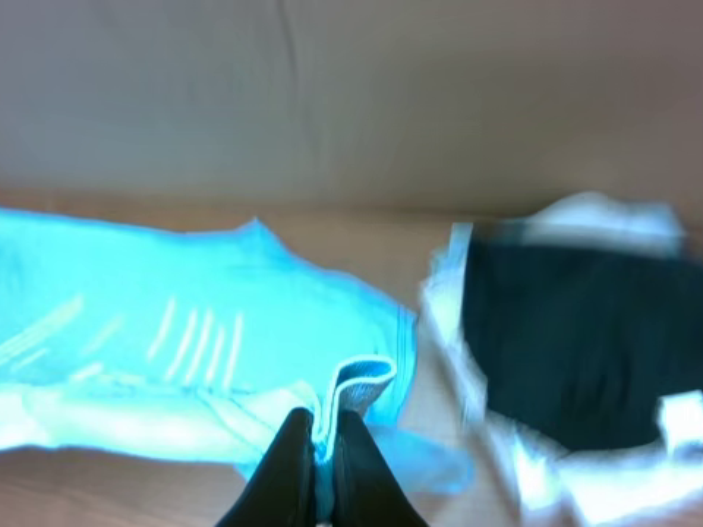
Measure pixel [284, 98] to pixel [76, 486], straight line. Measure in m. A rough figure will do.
0.46 m.
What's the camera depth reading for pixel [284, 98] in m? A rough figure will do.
0.43 m.
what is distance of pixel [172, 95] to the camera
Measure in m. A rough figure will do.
0.44 m.
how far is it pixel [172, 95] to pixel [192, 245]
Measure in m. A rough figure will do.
0.20 m.
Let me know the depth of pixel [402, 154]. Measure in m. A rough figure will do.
0.49 m.
